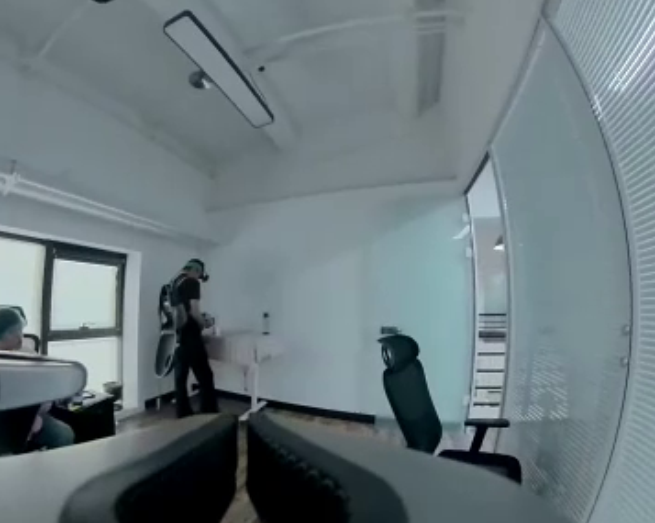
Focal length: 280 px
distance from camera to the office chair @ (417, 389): 1.45 m
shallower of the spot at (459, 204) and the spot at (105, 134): The spot at (105, 134)
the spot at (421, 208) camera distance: 2.98 m
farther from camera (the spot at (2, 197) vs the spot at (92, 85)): The spot at (92, 85)
